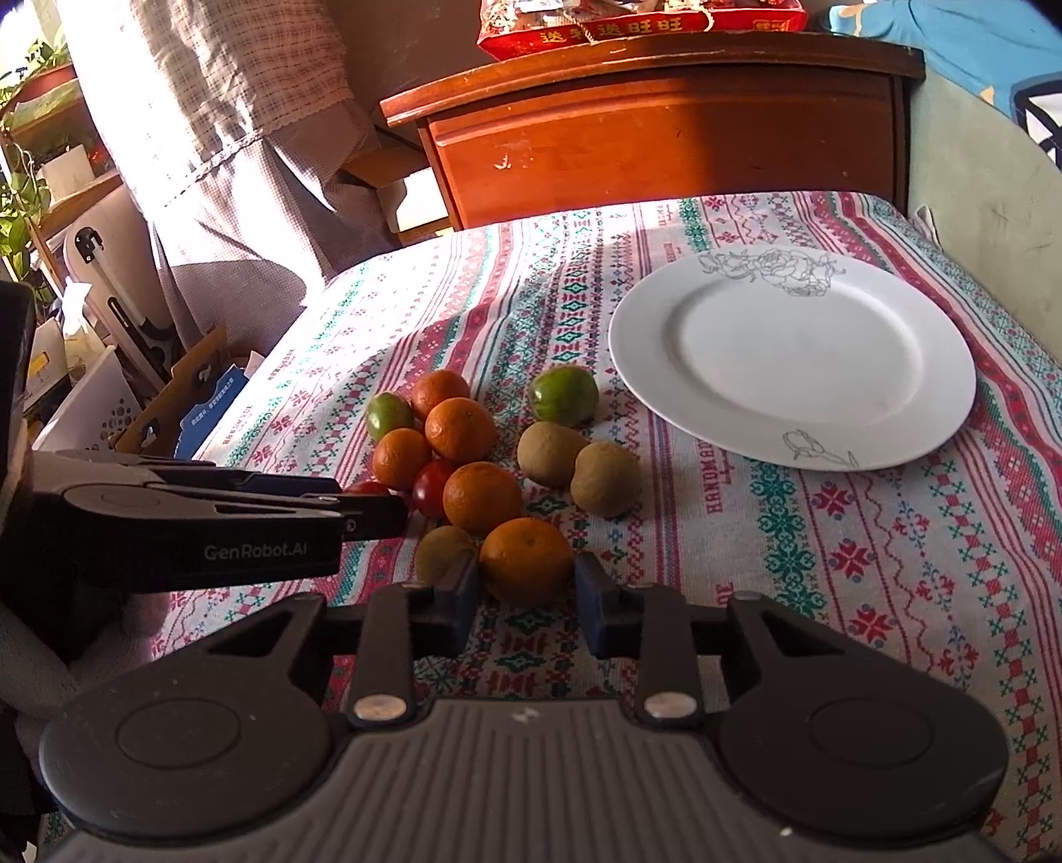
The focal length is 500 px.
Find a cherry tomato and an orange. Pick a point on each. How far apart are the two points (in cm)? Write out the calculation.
Cherry tomato: at (429, 483), depth ≈ 20.9 cm
Orange: at (525, 558), depth ≈ 15.3 cm
Difference in the image plane ≈ 4.5 cm
Depth difference = 20.9 - 15.3 = 5.6 cm
Total distance = sqrt(difference in the image plane^2 + depth difference^2) = sqrt(4.5^2 + 5.6^2) = 7.2 cm
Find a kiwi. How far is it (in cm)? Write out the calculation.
Location: (606, 483)
Edges: (600, 516), (614, 443)
Span in pixels = sqrt((614 - 600)^2 + (516 - 443)^2) = 74 px
True span ≈ 2.8 cm
Depth = focal length * true span / span in pixels = 500 * 2.8 / 74 = 18.9 cm
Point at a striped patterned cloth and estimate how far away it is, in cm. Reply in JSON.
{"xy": [934, 558], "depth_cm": 13.1}
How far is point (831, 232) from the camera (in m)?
0.31
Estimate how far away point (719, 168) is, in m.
0.36
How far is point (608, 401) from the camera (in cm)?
24.0
